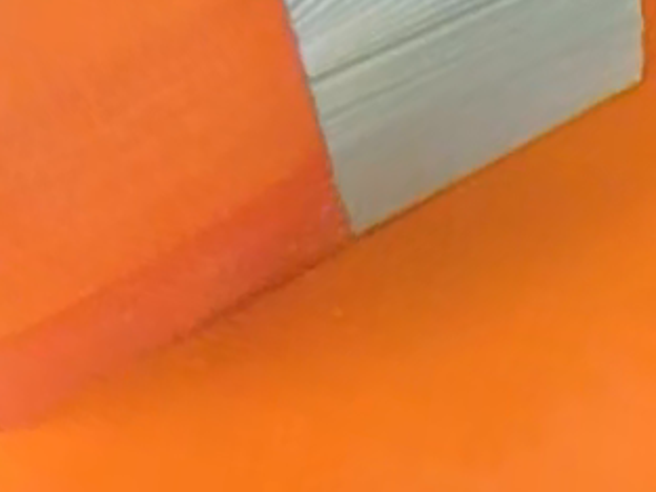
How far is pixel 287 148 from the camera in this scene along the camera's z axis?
14.51 inches

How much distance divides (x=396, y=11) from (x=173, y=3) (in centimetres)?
7.0

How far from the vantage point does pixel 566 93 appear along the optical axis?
0.417 metres

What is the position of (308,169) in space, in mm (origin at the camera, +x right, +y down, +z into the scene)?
(-5, -20, 377)

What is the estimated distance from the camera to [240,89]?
34.8cm

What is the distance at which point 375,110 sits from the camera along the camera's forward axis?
0.384 m

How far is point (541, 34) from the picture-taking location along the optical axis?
1.311 feet

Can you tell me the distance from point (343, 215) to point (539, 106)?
6.7cm

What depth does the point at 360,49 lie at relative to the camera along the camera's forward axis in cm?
36.7

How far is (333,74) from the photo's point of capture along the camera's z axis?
0.368 m

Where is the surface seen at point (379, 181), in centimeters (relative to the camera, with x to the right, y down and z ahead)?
(1.4, -1.8, 40.1)

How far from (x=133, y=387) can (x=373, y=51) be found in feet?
0.364

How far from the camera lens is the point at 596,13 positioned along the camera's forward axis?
15.90 inches

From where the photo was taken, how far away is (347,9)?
35.6cm

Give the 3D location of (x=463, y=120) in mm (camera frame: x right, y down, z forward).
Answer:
(38, -35, 405)
